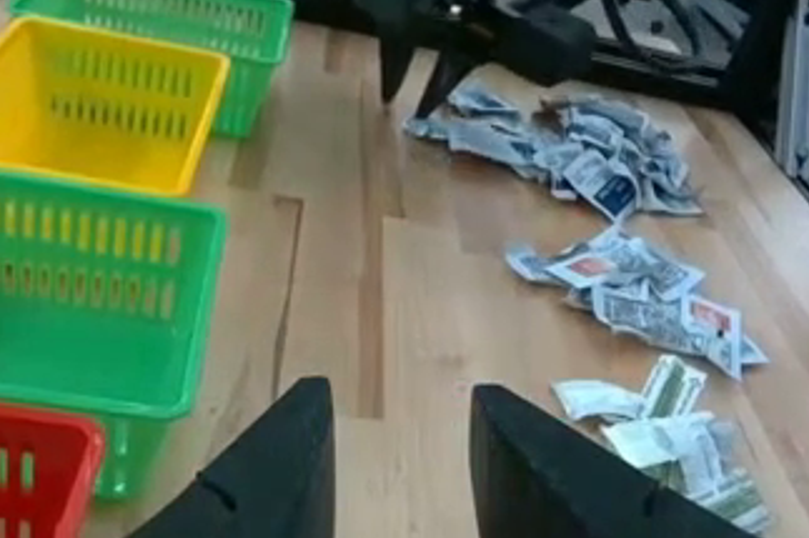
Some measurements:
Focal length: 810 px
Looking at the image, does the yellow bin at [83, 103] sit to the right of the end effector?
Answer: no
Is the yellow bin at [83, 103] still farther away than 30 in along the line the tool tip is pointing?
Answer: no
